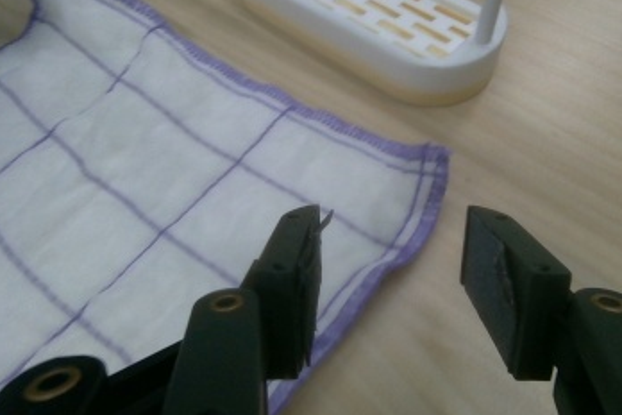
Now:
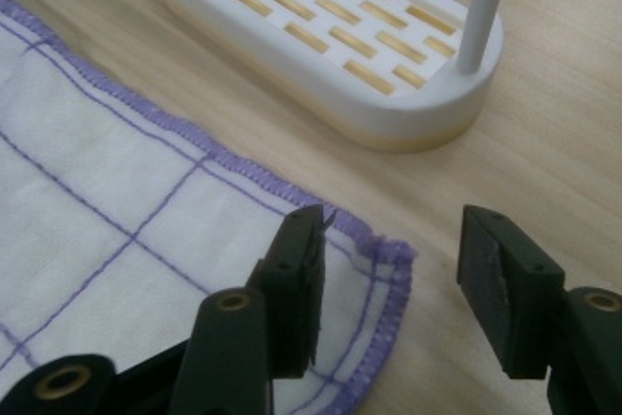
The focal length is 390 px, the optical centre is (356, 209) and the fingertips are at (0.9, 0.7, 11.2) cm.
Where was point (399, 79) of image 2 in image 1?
[430, 53]
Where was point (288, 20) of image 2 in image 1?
[347, 14]
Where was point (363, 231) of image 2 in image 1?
[410, 149]
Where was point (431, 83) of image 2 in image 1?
[454, 53]
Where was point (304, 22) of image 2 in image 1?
[358, 17]
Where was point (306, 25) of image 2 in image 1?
[360, 19]
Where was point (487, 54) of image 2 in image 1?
[496, 31]
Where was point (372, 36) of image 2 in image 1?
[410, 26]
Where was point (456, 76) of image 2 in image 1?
[474, 46]
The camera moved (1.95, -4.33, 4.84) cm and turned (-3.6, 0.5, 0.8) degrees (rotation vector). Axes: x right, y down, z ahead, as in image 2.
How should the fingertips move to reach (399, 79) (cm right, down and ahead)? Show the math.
Same point in image 1: (430, 53)
Lens distortion: small
Without the rotation = (430, 53) rotated by (3.6, -0.5, -0.8) degrees = (426, 23)
Disparity in y = 23 − 79 = -56 px
Pixels from centre = 23 − 209 = -186 px
Depth = (focal length × move down − pixels from centre × move ahead) ÷ disparity = (390 × (-4.33) − (-186) × 4.84) ÷ (-56) = (-1688.7 − (-900.24)) ÷ (-56) = -788.46 ÷ (-56) = 14.1 cm
Right of the camera = (x − centre x) × depth ÷ focal length = (399 − 356) × 14.1 ÷ 390 = 1.6 cm
Down from the camera = (y − centre y) × depth ÷ focal length = (79 − 209) × 14.1 ÷ 390 = -4.7 cm
From the fingertips = (right, down, depth) − fingertips = (1.6, -4.7, 14.1) − (0.9, 0.7, 11.2) = (0.7, -5.4, 2.9) cm
If I closed now, would that point be between the fingertips? no
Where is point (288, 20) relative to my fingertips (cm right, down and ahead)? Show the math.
Same point in image 1: (347, 14)
Lens distortion: small
Without the rotation = (347, 14) rotated by (3.6, -0.5, -0.8) degrees = (340, -18)
Disparity in x = 340 − 288 = 52 px
Pixels from centre = 340 − 356 = -16 px
Depth = (focal length × move right − pixels from centre × move ahead) ÷ disparity = (390 × 1.95 − (-16) × 4.84) ÷ 52 = (760.5 − (-77.44)) ÷ 52 = 837.94 ÷ 52 = 16.1 cm
Right of the camera = (x − centre x) × depth ÷ focal length = (288 − 356) × 16.1 ÷ 390 = -2.8 cm
Down from the camera = (y − centre y) × depth ÷ focal length = (20 − 209) × 16.1 ÷ 390 = -7.8 cm
From the fingertips = (right, down, depth) − fingertips = (-2.8, -7.8, 16.1) − (0.9, 0.7, 11.2) = (-3.7, -8.5, 4.9) cm
If I closed now, would that point be between the fingertips? no
